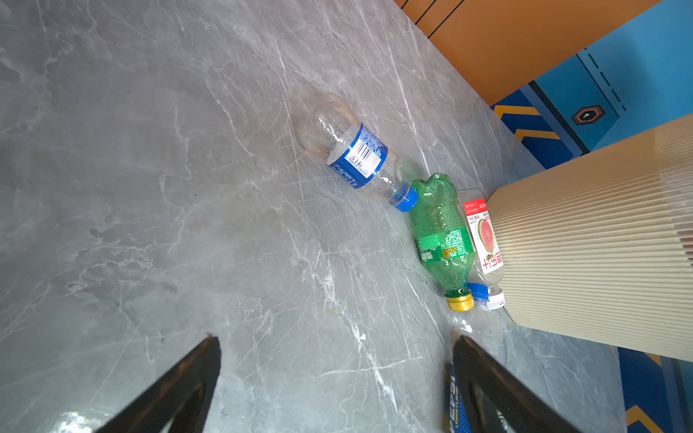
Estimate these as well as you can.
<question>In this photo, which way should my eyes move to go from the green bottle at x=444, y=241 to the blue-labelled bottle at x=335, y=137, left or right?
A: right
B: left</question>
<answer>B</answer>
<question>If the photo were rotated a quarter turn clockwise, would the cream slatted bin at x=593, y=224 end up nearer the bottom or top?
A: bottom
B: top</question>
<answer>A</answer>
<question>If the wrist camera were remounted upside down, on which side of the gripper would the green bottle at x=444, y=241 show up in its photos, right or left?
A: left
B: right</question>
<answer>A</answer>
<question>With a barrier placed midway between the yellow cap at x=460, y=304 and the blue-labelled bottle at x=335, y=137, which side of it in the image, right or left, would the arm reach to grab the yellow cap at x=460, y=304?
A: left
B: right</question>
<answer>B</answer>
